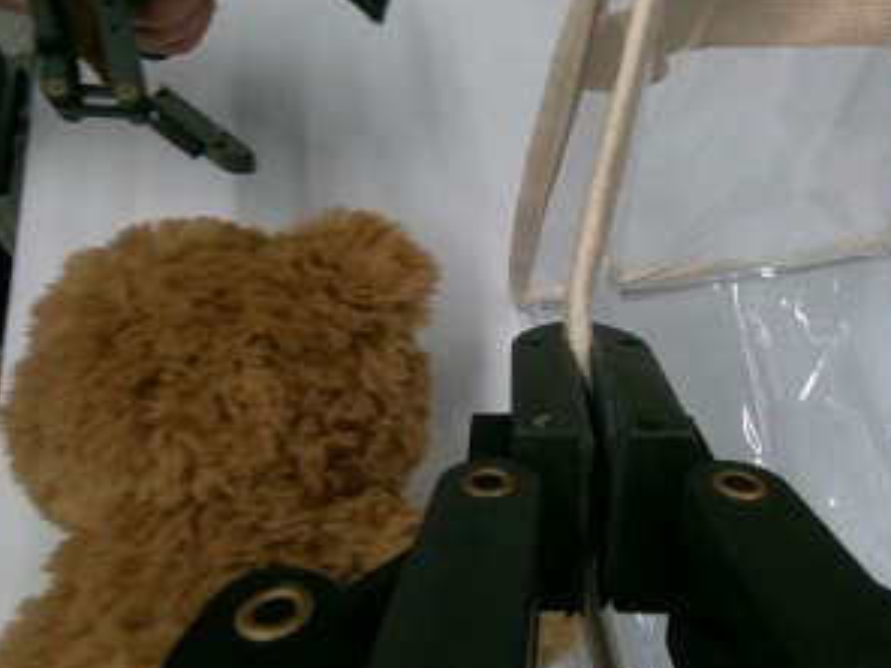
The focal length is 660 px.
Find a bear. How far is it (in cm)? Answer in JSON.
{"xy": [218, 386], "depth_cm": 17.9}
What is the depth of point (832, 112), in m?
0.375
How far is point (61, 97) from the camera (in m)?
0.232
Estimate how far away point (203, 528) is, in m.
0.171
